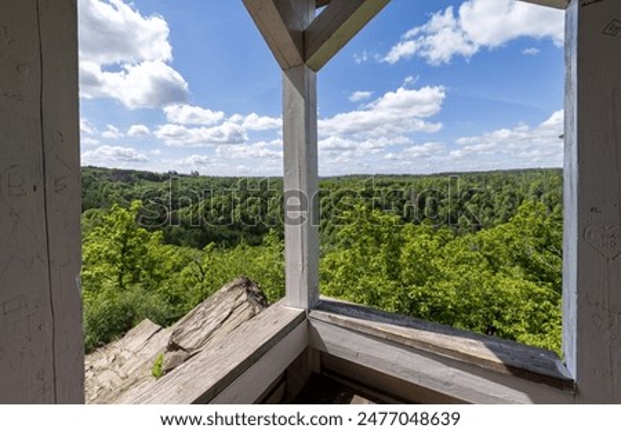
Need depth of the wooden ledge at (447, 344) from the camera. I'd say 1.66 m.
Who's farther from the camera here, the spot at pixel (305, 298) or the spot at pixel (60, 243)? Probably the spot at pixel (305, 298).
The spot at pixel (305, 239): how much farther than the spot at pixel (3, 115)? Looks like 1.10 m.
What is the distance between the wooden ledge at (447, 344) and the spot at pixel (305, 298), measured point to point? Estimated: 0.73 m.
